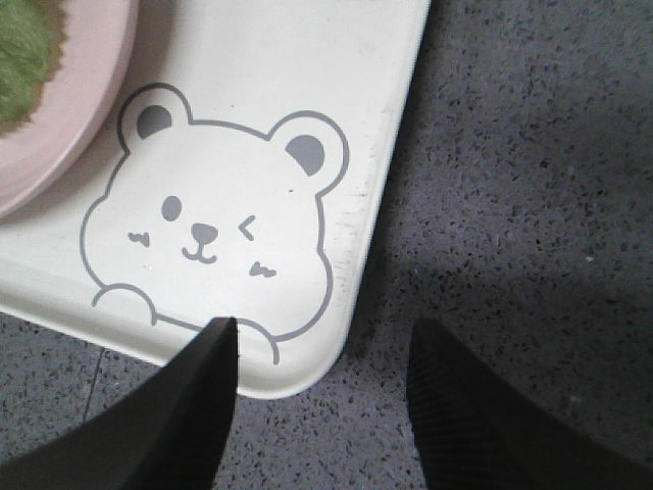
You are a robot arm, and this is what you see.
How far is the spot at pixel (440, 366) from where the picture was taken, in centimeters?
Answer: 9.7 centimeters
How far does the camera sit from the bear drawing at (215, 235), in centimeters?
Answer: 20.1 centimeters
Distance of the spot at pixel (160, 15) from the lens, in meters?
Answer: 0.217 meters
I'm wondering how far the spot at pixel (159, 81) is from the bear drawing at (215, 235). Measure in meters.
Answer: 0.072 meters
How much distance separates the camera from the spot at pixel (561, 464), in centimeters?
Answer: 6.4 centimeters
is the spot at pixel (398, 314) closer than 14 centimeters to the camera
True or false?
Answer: false
